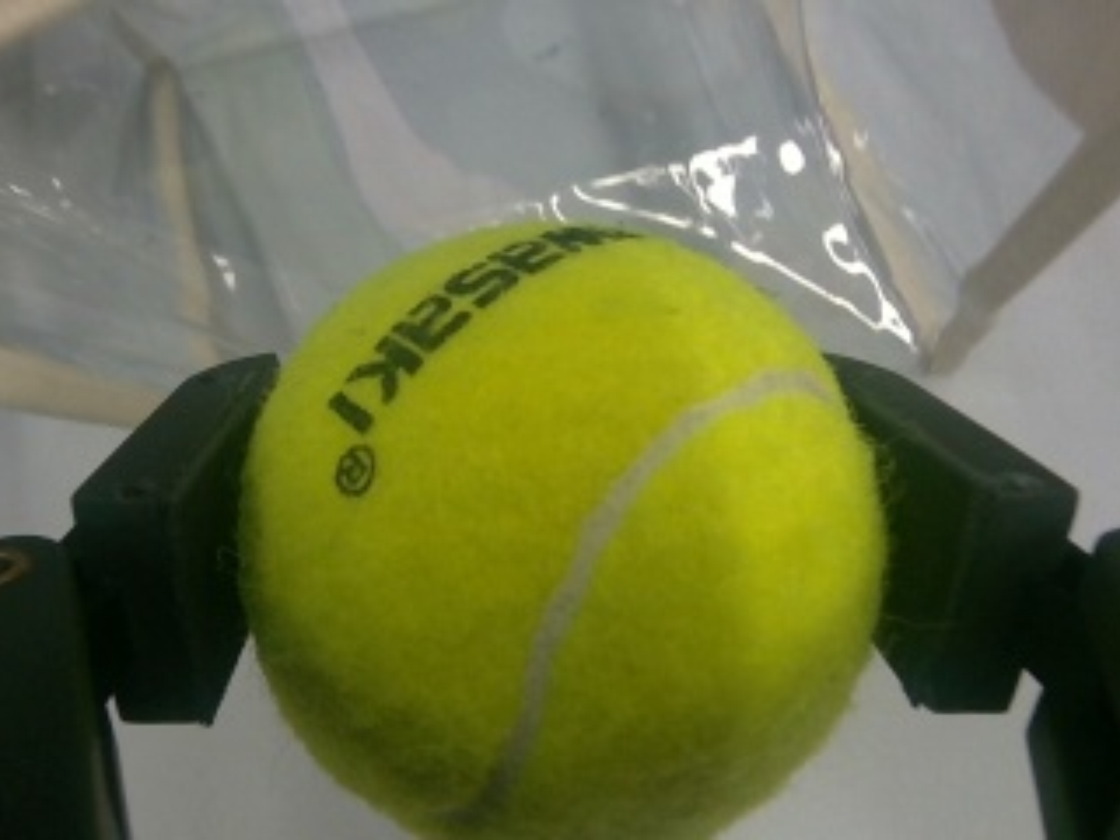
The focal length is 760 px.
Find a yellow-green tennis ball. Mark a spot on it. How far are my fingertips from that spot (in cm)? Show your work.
Where the fingertips would meet: pixel (542, 463), depth ~ 11.2 cm
Yellow-green tennis ball: pixel (561, 533), depth ~ 6.2 cm
Ahead = object depth - fingertip depth = 6.2 - 11.2 = -5.0 cm
Right of the fingertips ~ -0.2 cm
Down from the fingertips ~ 0.3 cm
Distance = sqrt(ahead**2 + right**2 + down**2) = sqrt((-5.0)**2 + (-0.2)**2 + 0.3**2) = 5.0 cm
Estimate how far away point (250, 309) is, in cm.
28.0
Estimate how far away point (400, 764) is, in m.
0.068
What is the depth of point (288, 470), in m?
0.076
